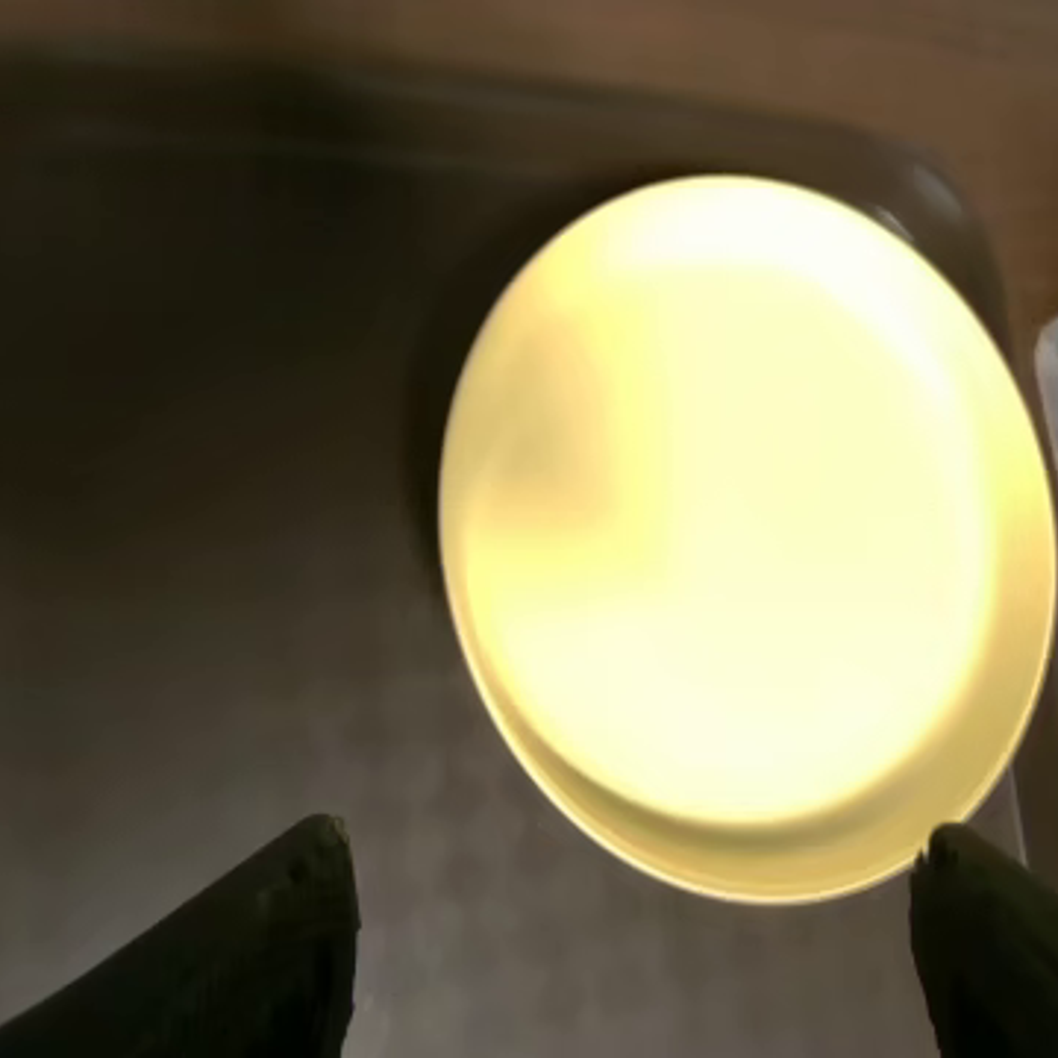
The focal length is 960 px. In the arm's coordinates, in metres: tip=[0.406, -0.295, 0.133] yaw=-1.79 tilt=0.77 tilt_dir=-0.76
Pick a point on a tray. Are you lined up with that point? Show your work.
Tray: at (157, 260)
Going straight down, the gripper lands at: (367, 777)
Gap right in the image ≈ -0.051 m
Gap up in the image ≈ 0.110 m
Image right, in the arm's axes = (cos(yaw), sin(yaw)) = (cos(-1.79), sin(-1.79)) = (-0.217, -0.976)
Image up, in the arm's axes = (-sin(yaw), cos(yaw)) = (0.976, -0.217)
Move = gap right × image right + gap up × image up = -0.051 × (-0.217, -0.976) + 0.110 × (0.976, -0.217) = (0.118, 0.026) m
Target = tip + move = (0.406, -0.295) + (0.118, 0.026) = (0.524, -0.269) m
Length of the move = √(0.118² + 0.026²) = 0.121 m
Lined up (within 0.02 m)? 0.121 ≥ 0.02, so no
